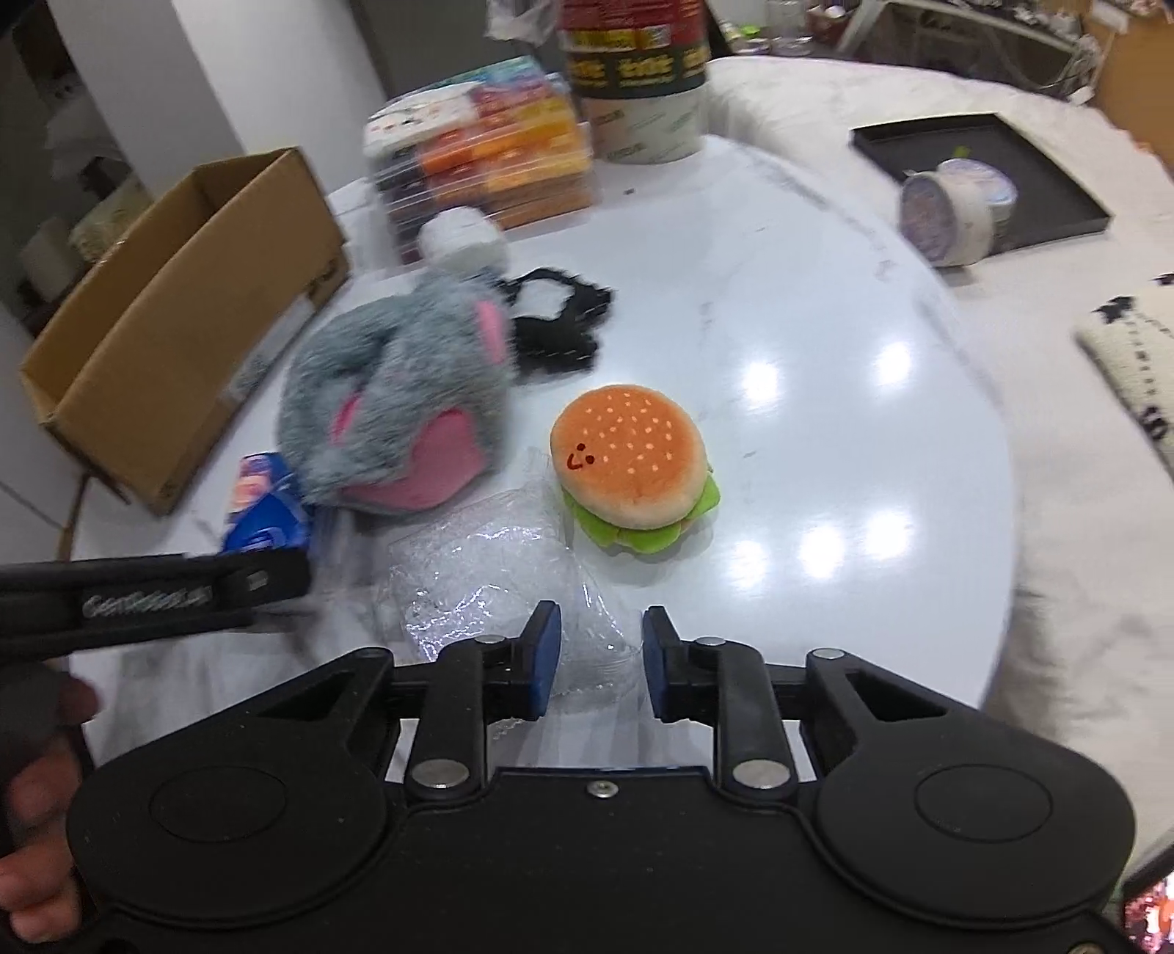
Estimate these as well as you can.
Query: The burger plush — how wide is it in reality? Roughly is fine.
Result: The burger plush is approximately 0.05 m in width.
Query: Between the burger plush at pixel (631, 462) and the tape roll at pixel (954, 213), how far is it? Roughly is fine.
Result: The direct distance between the tape roll and the burger plush works out to 0.65 m.
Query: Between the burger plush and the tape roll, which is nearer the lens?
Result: Checking the tape roll against the burger plush, the one with less depth is the burger plush.
